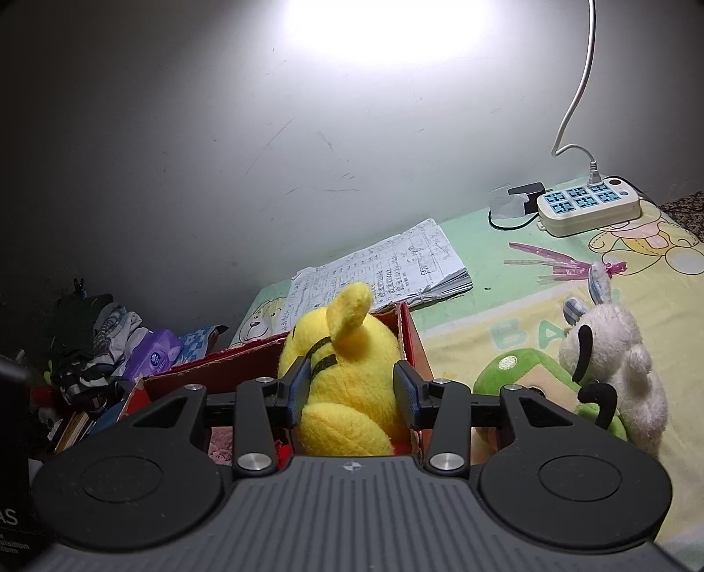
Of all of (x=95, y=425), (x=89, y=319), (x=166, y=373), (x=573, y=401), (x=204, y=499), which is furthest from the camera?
(x=89, y=319)

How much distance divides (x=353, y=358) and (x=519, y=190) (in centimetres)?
49.8

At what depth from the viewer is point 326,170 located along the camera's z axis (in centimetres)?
55.9

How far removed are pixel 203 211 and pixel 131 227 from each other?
0.223 metres

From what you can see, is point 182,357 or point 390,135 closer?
point 390,135

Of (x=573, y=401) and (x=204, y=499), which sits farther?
(x=573, y=401)

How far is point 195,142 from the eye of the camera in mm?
537

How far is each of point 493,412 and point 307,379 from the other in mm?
70

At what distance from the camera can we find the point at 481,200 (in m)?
0.560

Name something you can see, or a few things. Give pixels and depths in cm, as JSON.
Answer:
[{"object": "white dog plush", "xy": [617, 364], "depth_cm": 16.9}, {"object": "power strip", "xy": [589, 207], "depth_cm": 37.3}, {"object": "pink plastic strip", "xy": [559, 264], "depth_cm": 36.2}, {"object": "green plush", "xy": [523, 370], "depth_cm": 19.9}]

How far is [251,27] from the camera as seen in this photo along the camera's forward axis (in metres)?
0.416

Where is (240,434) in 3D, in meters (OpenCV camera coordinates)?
(-0.025, 0.033, 0.065)

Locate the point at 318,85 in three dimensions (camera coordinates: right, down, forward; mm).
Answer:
(-59, -335, 476)

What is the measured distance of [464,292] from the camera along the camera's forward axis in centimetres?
40.9

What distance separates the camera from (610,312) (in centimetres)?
19.2

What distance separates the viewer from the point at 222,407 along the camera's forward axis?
0.085 meters

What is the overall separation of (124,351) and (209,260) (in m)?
0.292

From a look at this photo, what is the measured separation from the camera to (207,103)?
1.624 ft
